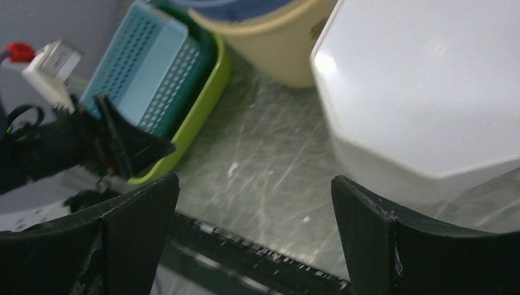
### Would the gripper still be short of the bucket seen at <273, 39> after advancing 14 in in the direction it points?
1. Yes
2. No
2

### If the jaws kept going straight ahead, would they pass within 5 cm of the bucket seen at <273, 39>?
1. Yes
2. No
1

